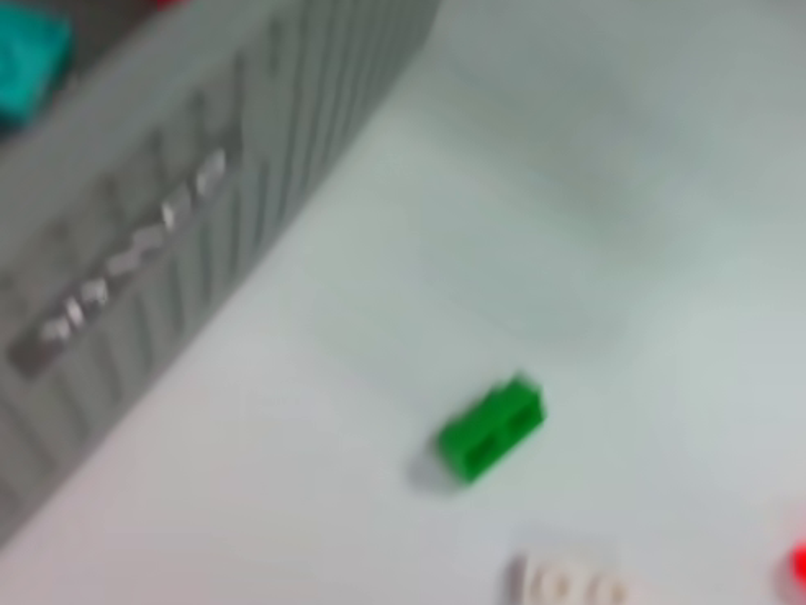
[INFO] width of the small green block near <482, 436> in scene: 1.6 cm
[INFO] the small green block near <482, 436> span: 3.2 cm
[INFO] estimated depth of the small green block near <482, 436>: 27.3 cm
